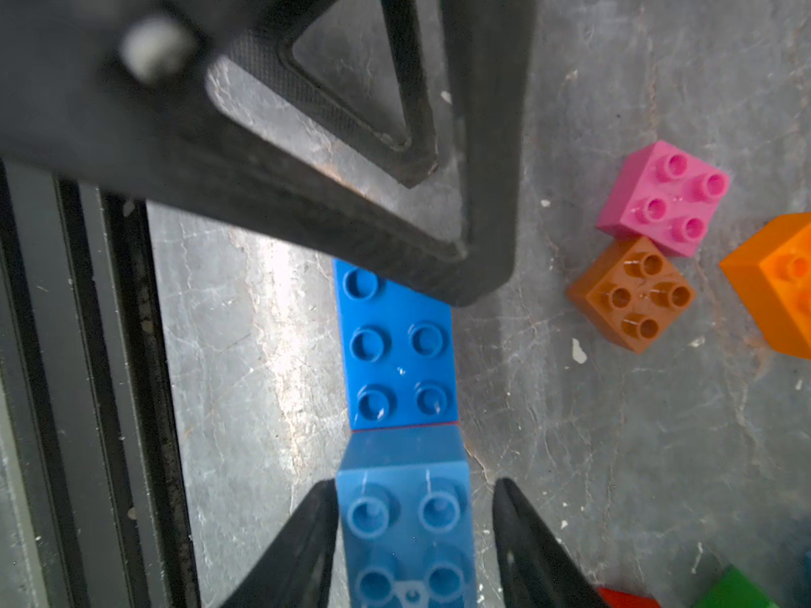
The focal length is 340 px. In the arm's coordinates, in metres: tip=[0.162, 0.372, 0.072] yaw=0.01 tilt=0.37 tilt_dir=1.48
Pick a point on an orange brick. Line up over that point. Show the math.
Orange brick: at (800, 276)
Going straight down, the gripper lands at: (415, 497)
Offset right in the picture ≈ 0.149 m
Offset up in the picture ≈ 0.058 m
Picture right, in the arm's axes = (cos(yaw), sin(yaw)) = (cos(0.01), sin(0.01)) = (1.000, 0.010)
Picture up, in the arm's axes = (-sin(yaw), cos(yaw)) = (-0.010, 1.000)
Move = offset right * picture right + offset up * picture up = 0.149 * (1.000, 0.010) + 0.058 * (-0.010, 1.000) = (0.148, 0.059) m
Goal = tip + move = (0.162, 0.372) + (0.148, 0.059) = (0.310, 0.431) m
Length of the move = sqrt(0.148^2 + 0.059^2) = 0.159 m
Lined up before the move (within 0.02 m)? 0.159 >= 0.02, so no
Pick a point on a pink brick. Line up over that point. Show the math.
Pink brick: at (668, 192)
Going straight down, the gripper lands at: (415, 497)
Offset right in the picture ≈ 0.097 m
Offset up in the picture ≈ 0.087 m
Picture right, in the arm's axes = (cos(yaw), sin(yaw)) = (cos(0.01), sin(0.01)) = (1.000, 0.010)
Picture up, in the arm's axes = (-sin(yaw), cos(yaw)) = (-0.010, 1.000)
Move = offset right * picture right + offset up * picture up = 0.097 * (1.000, 0.010) + 0.087 * (-0.010, 1.000) = (0.096, 0.088) m
Goal = tip + move = (0.162, 0.372) + (0.096, 0.088) = (0.258, 0.460) m
Length of the move = sqrt(0.096^2 + 0.088^2) = 0.130 m
Lined up before the move (within 0.02 m)? 0.130 >= 0.02, so no
